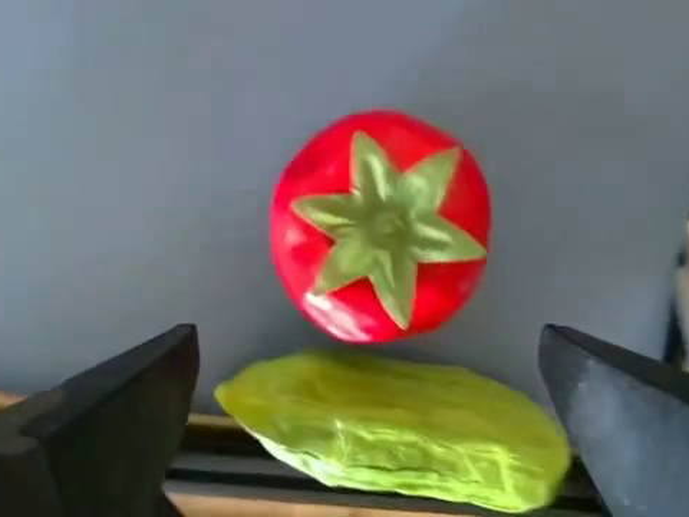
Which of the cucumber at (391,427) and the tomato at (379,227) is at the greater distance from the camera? cucumber
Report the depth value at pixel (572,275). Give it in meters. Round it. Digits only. 0.18
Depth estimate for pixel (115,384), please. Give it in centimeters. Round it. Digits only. 7
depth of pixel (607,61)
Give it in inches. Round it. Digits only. 7
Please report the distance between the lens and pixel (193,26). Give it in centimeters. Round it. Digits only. 16
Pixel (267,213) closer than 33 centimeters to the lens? yes
